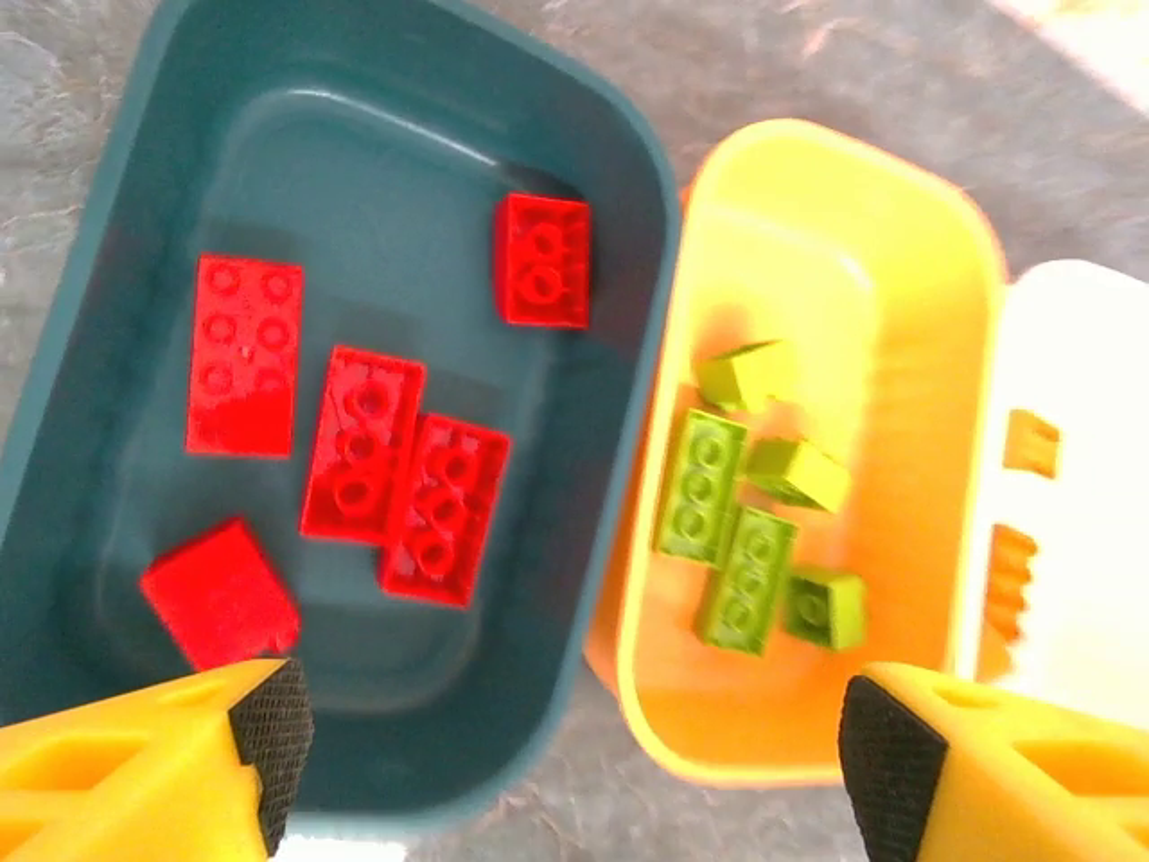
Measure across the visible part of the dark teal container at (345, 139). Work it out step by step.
Physical size ≈ 16.3 cm
Opposite edges: (53, 307), (620, 498)
Size in the image = sqrt((620 - 53)^2 + (498 - 307)^2) = 598 px
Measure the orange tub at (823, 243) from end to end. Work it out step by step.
Physical size ≈ 24.6 cm
Opposite edges: (740, 783), (884, 153)
Size in the image = sqrt((884 - 740)^2 + (783 - 153)^2) = 646 px
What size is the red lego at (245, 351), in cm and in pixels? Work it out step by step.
Physical size ≈ 6.2 cm
Opposite edges: (237, 455), (252, 261)
Size in the image = sqrt((252 - 237)^2 + (455 - 261)^2) = 195 px
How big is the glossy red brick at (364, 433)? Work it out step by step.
Physical size ≈ 6.4 cm
Opposite edges: (346, 540), (379, 354)
Size in the image = sqrt((379 - 346)^2 + (540 - 354)^2) = 189 px
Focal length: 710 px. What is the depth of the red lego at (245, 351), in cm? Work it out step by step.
Depth = focal length * physical size / size in the image = 710 * 6.2 / 195 = 22.6 cm
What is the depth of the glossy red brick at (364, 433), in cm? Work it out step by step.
Depth = focal length * physical size / size in the image = 710 * 6.4 / 189 = 24.0 cm
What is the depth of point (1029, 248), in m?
0.41
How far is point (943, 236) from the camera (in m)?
0.30
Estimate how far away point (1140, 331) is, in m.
0.37
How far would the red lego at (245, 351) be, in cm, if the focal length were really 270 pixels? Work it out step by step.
Depth = focal length * physical size / size in the image = 270 * 6.2 / 195 = 8.6 cm
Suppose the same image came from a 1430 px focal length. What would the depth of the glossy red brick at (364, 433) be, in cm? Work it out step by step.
Depth = focal length * physical size / size in the image = 1430 * 6.4 / 189 = 48.4 cm
